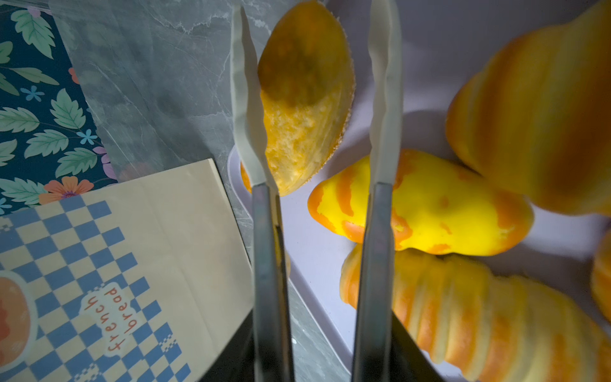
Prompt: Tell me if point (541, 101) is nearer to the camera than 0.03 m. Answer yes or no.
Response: No

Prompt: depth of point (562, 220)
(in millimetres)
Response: About 113 mm

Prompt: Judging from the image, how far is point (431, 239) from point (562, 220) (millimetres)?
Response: About 68 mm

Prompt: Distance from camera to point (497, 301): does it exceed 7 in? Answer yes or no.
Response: No

